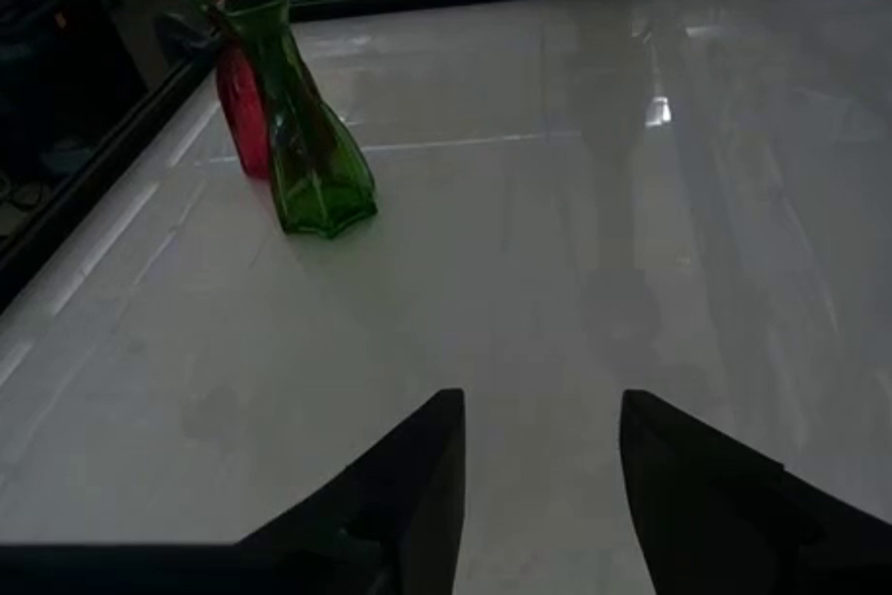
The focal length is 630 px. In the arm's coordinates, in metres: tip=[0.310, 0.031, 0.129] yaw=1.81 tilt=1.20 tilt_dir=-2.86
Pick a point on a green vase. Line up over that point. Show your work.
Green vase: at (322, 185)
Where the gripper would land: below the image
Error right in the image: about -0.116 m
Error up in the image: about 0.243 m
Image right, in the arm's axes = (cos(yaw), sin(yaw)) = (cos(1.81), sin(1.81)) = (-0.237, 0.972)
Image up, in the arm's axes = (-sin(yaw), cos(yaw)) = (-0.972, -0.237)
Move = error right * image right + error up * image up = -0.116 * (-0.237, 0.972) + 0.243 * (-0.972, -0.237) = (-0.209, -0.170) m
New position = tip + move = (0.310, 0.031) + (-0.209, -0.170) = (0.101, -0.139) m
Distance to move = sqrt((-0.209)^2 + (-0.170)^2) = 0.269 m
Lined up to begin with (within 0.02 m)? 0.269 >= 0.02, so no
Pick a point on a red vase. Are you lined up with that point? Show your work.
Red vase: at (237, 82)
Where the gripper would land: below the image
Error right in the image: about -0.168 m
Error up in the image: about 0.303 m
Image right, in the arm's axes = (cos(yaw), sin(yaw)) = (cos(1.81), sin(1.81)) = (-0.237, 0.972)
Image up, in the arm's axes = (-sin(yaw), cos(yaw)) = (-0.972, -0.237)
Move = error right * image right + error up * image up = -0.168 * (-0.237, 0.972) + 0.303 * (-0.972, -0.237) = (-0.255, -0.235) m
New position = tip + move = (0.310, 0.031) + (-0.255, -0.235) = (0.055, -0.204) m
Distance to move = sqrt((-0.255)^2 + (-0.235)^2) = 0.347 m
Lined up (within 0.02 m)? 0.347 >= 0.02, so no
